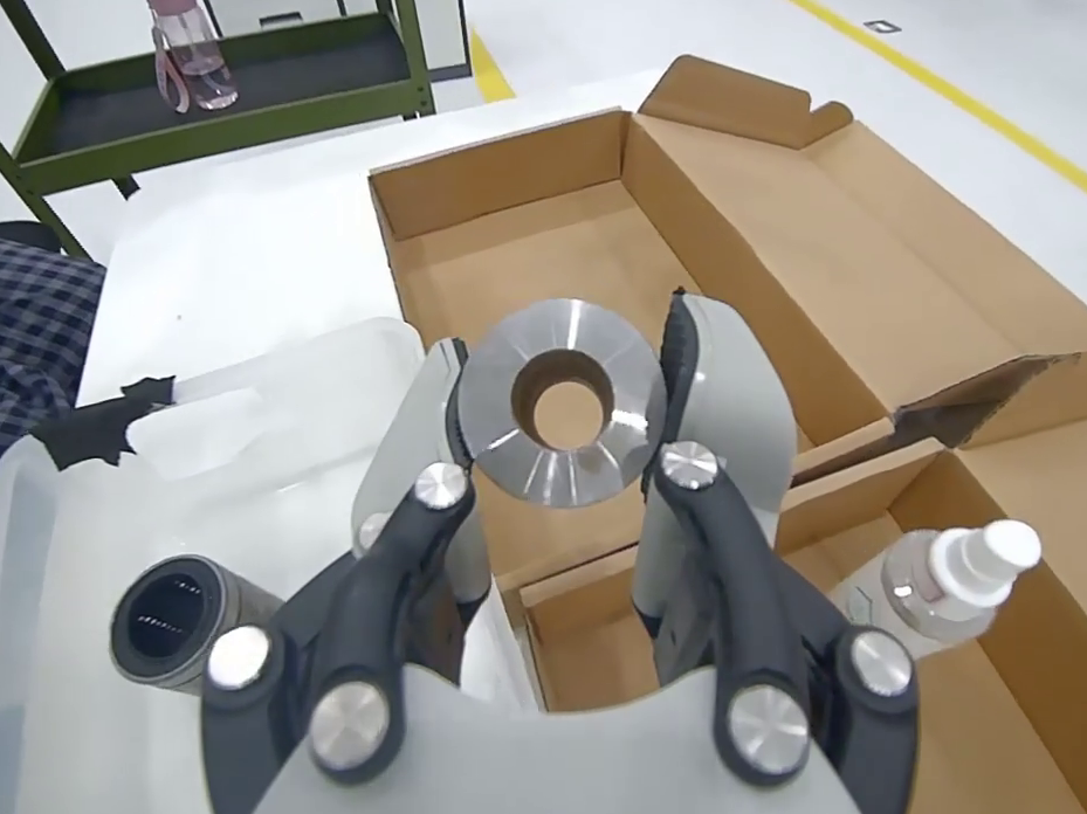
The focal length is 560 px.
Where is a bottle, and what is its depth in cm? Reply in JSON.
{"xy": [934, 590], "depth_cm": 18.4}
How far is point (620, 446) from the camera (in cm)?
10.2
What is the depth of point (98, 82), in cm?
101.1
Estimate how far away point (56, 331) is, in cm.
55.0
